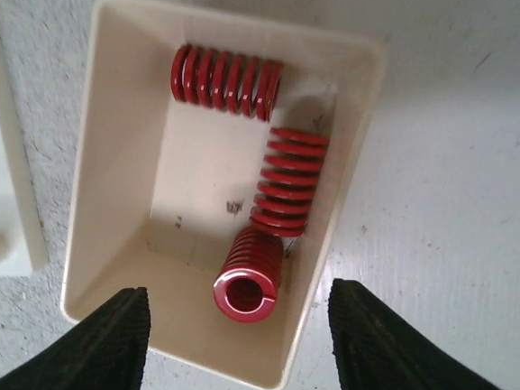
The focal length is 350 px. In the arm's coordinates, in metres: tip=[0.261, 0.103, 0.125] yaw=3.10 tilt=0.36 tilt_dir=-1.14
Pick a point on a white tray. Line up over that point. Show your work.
White tray: at (162, 163)
Spot straight below the gripper: (263, 221)
Gap right in the picture ≈ -0.064 m
Gap up in the picture ≈ 0.025 m
Picture right, in the arm's axes = (cos(yaw), sin(yaw)) = (cos(3.10), sin(3.10)) = (-0.999, 0.042)
Picture up, in the arm's axes = (-sin(yaw), cos(yaw)) = (-0.042, -0.999)
Move = gap right · picture right + gap up · picture up = -0.064 · (-0.999, 0.042) + 0.025 · (-0.042, -0.999) = (0.063, -0.028) m
New position = tip + move = (0.261, 0.103) + (0.063, -0.028) = (0.324, 0.075) m
Distance to move = √(0.063² + (-0.028)²) = 0.069 m
Lined up before moving (within 0.02 m)? 0.069 ≥ 0.02, so no
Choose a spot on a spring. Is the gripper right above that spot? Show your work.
Spring: at (238, 84)
Spot straight below the gripper: (263, 221)
Gap right in the picture ≈ -0.012 m
Gap up in the picture ≈ 0.068 m
Picture right, in the arm's axes = (cos(yaw), sin(yaw)) = (cos(3.10), sin(3.10)) = (-0.999, 0.042)
Picture up, in the arm's axes = (-sin(yaw), cos(yaw)) = (-0.042, -0.999)
Move = gap right · picture right + gap up · picture up = -0.012 · (-0.999, 0.042) + 0.068 · (-0.042, -0.999) = (0.009, -0.068) m
New position = tip + move = (0.261, 0.103) + (0.009, -0.068) = (0.270, 0.035) m
Distance to move = √(0.009² + (-0.068)²) = 0.069 m
Lined up (within 0.02 m)? 0.069 ≥ 0.02, so no
